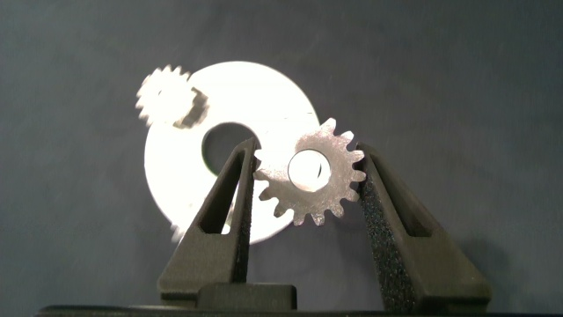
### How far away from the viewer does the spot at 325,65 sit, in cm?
Looks like 23.2 centimetres.

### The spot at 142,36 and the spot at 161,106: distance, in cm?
Just about 9.0 centimetres.

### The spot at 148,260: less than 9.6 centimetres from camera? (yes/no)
No.

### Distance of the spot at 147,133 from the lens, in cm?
Close to 24.0 centimetres.

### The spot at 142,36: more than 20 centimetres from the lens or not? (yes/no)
Yes.

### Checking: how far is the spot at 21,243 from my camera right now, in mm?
It's about 243 millimetres away.

